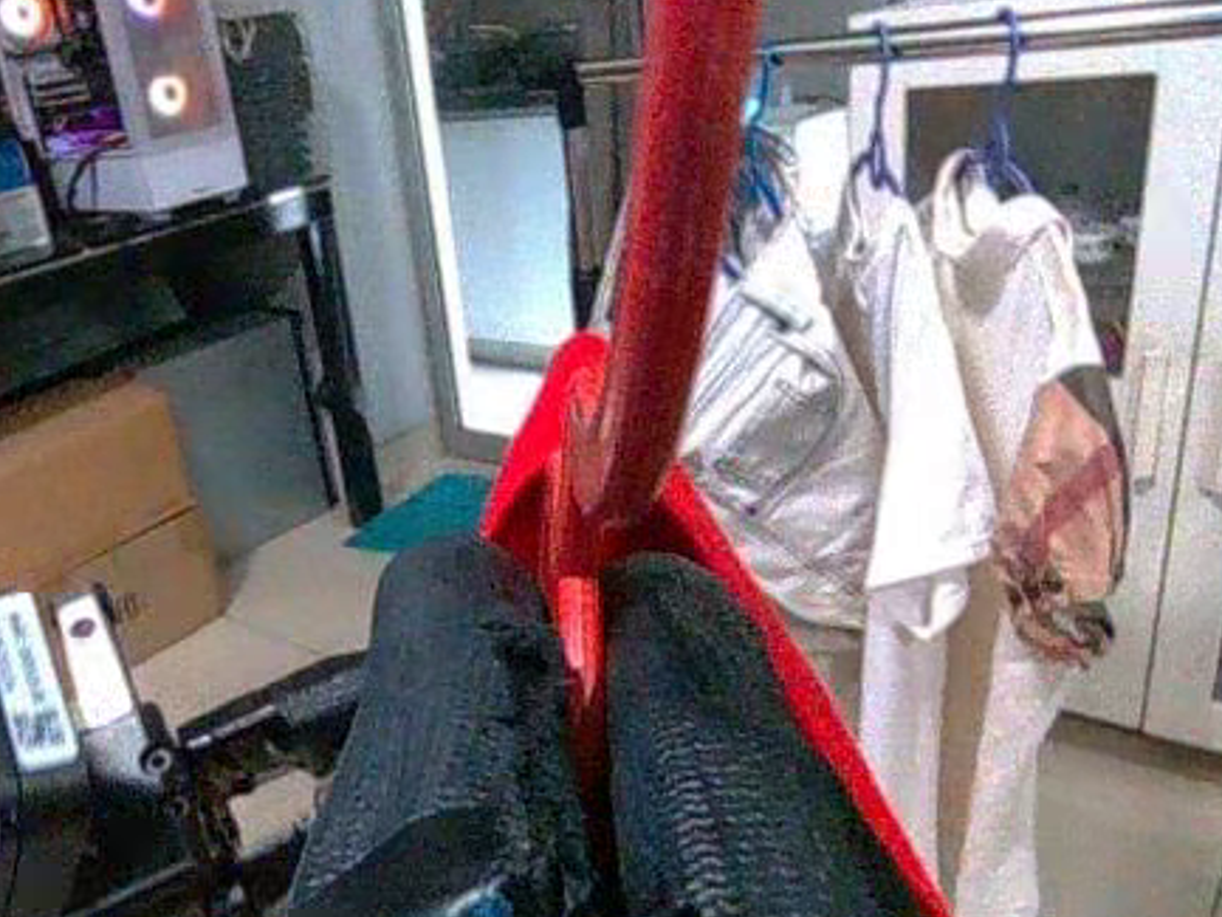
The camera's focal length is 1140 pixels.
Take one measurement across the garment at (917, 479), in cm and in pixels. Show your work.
Actual size ≈ 41.2 cm
Edges: (899, 198), (938, 795)
Apparent size = sqrt((938 - 899)^2 + (795 - 198)^2) = 598 px
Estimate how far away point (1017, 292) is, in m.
0.685
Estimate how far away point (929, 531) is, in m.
0.688
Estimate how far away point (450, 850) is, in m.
0.061
